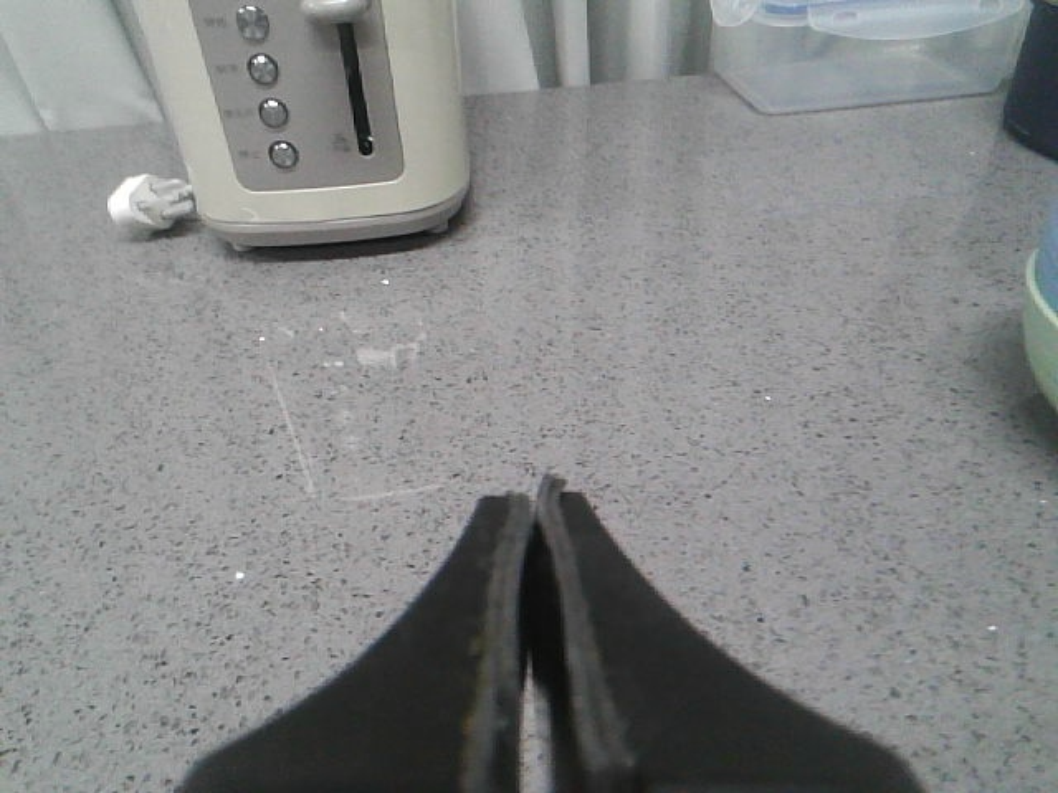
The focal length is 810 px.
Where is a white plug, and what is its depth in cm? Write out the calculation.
Position in the image: (149, 202)
Edge pixels: (147, 231), (155, 176)
Apparent size = √((155 - 147)² + (231 - 176)²) = 56 px
Real size ≈ 3.3 cm
Distance from the camera = focal length · real size / apparent size = 810 · 3.3 / 56 = 47.7 cm
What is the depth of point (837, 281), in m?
0.40
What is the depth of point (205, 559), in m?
0.28
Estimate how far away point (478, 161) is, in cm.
54.5
